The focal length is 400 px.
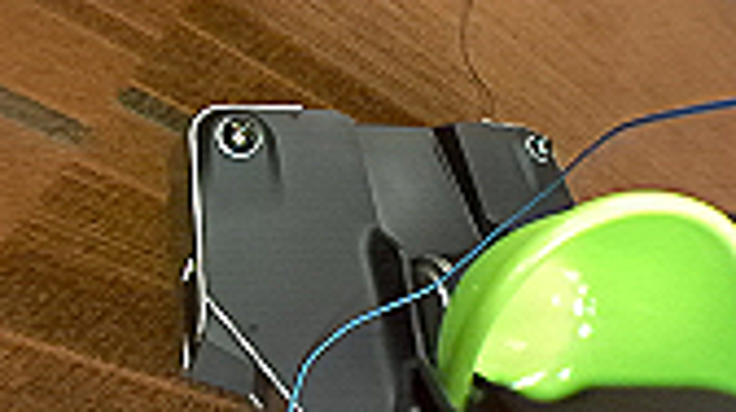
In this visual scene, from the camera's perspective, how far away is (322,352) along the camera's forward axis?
1.399 feet

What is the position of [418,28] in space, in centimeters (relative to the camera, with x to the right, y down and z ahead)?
(14.5, -50.8, 113.7)

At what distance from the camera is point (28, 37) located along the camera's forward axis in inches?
27.24

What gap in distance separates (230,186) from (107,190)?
348 millimetres

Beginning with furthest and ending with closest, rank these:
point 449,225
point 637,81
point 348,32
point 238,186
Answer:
point 637,81, point 348,32, point 449,225, point 238,186

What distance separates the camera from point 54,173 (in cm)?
65.2

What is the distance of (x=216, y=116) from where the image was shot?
0.490m

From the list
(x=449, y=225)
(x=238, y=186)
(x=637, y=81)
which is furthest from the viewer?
(x=637, y=81)

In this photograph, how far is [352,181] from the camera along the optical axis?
0.544 m

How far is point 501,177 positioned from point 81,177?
713mm

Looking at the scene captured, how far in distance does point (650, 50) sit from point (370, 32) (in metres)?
0.918

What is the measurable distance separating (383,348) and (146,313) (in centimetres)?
42.8

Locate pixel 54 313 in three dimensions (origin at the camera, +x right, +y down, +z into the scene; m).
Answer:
(-0.474, 0.163, 0.602)

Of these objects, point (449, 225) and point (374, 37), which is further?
point (374, 37)

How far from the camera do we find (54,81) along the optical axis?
69.0 centimetres

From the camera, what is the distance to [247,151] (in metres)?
0.487

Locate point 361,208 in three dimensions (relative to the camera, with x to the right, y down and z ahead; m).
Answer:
(-0.008, 0.003, 0.525)

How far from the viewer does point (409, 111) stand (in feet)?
3.396

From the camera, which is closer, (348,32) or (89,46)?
(89,46)

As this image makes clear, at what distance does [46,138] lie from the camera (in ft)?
2.168

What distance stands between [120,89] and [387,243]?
592mm

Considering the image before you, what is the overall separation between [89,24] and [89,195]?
33.4 cm

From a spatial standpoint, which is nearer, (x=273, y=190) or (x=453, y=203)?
(x=273, y=190)
